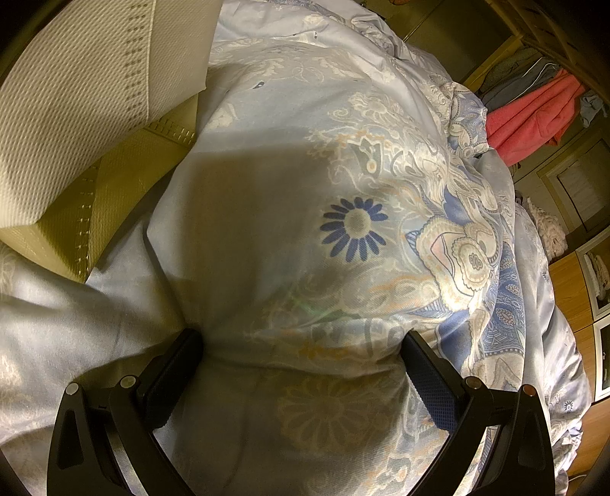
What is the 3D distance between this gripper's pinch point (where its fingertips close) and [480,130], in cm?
58.1

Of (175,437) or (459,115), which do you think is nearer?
(175,437)

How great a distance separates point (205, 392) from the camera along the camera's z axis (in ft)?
0.27

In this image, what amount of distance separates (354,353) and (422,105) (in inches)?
13.14

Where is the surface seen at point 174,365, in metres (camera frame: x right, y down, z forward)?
(-0.047, 0.037, 0.071)

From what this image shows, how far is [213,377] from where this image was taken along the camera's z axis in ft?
0.28

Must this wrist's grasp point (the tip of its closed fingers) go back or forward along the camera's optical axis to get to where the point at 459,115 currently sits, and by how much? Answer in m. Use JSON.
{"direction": "forward", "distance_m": 0.238}

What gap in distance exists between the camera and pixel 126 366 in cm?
7.3

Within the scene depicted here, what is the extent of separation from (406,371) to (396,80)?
1.036 feet

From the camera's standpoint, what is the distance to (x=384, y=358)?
0.10 meters

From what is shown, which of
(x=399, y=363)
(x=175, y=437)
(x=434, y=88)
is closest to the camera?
(x=175, y=437)

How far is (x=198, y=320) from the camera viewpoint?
3.70 inches

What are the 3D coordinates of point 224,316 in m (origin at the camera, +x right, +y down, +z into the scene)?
(-0.032, 0.022, 0.094)

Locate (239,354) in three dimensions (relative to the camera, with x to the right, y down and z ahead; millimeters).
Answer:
(-26, 37, 91)

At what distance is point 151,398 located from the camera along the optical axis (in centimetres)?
5.4

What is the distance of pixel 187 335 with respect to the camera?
8.7cm

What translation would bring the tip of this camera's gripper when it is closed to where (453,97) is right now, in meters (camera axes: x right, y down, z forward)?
(0.350, -0.424, 0.222)

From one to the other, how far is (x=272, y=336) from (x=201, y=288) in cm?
3.7

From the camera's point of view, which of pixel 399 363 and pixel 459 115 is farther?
pixel 459 115

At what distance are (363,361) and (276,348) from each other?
3.8 cm

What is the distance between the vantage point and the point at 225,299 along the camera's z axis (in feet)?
0.31

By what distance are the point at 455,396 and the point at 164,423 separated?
0.328 feet

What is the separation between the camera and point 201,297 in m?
0.10

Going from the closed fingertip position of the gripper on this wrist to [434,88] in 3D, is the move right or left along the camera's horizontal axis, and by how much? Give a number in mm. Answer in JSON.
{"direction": "right", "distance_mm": 287}

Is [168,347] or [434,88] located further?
[434,88]

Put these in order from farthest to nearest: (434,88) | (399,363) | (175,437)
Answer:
(434,88)
(399,363)
(175,437)
